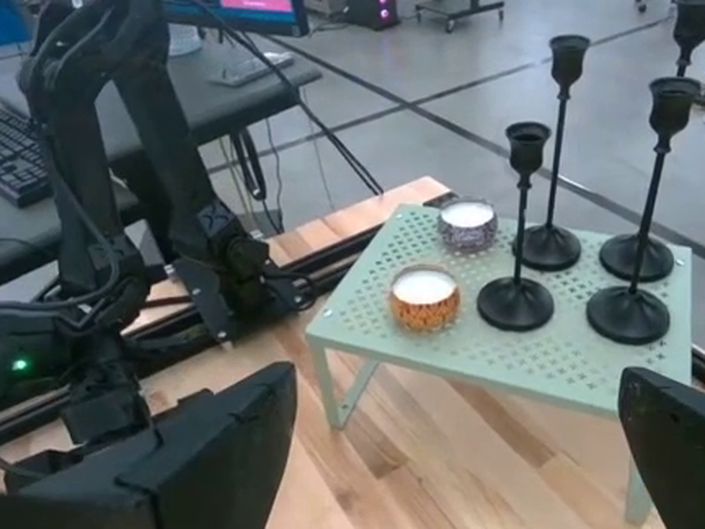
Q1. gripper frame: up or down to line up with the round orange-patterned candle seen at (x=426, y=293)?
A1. down

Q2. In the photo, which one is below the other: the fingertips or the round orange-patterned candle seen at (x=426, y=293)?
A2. the fingertips

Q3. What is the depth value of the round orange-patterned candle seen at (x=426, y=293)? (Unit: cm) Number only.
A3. 46.0

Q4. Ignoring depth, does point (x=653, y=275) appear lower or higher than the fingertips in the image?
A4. higher

